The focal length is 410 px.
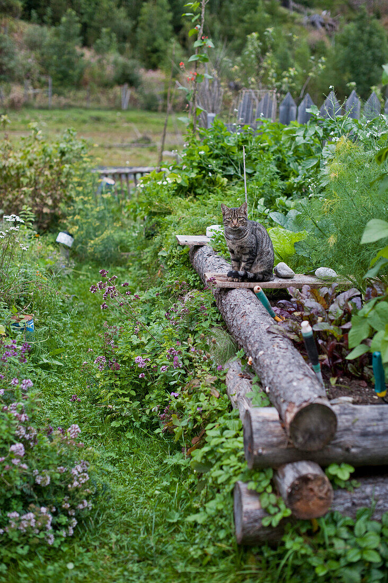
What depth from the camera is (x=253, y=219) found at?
15.1 feet

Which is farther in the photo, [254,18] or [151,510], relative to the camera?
[254,18]

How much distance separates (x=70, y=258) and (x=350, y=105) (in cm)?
465

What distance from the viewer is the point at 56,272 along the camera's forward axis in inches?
207

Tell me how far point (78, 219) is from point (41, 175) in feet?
3.36

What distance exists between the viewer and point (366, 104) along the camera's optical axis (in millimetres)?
5129

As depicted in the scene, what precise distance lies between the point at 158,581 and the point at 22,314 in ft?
9.11

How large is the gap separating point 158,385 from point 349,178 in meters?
2.21

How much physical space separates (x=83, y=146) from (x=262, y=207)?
378 cm

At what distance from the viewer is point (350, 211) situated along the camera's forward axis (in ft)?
10.2

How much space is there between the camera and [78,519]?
223 centimetres

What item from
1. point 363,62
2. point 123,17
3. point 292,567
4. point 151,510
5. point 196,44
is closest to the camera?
point 292,567

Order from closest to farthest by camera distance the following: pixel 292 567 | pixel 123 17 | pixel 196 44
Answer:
pixel 292 567
pixel 196 44
pixel 123 17

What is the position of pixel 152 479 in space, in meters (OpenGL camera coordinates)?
(-0.26, -1.17, -2.58)

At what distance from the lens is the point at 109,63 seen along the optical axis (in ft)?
83.4

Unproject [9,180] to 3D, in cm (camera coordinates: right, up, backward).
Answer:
(-281, 168, -631)

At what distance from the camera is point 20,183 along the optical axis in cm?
634

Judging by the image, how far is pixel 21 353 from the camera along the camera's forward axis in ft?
9.62

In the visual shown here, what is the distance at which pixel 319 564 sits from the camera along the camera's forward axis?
5.87 feet

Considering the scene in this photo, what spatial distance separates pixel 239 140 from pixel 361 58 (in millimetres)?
13958

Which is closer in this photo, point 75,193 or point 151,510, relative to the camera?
point 151,510

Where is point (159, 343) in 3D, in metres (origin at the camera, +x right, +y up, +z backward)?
(-0.28, -0.42, -3.32)
